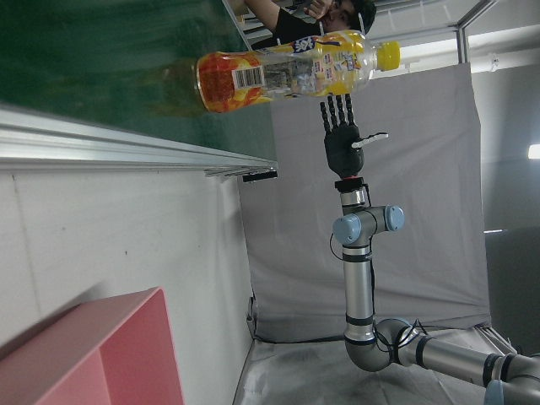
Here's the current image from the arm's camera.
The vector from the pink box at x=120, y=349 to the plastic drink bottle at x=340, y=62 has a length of forty-six centimetres.
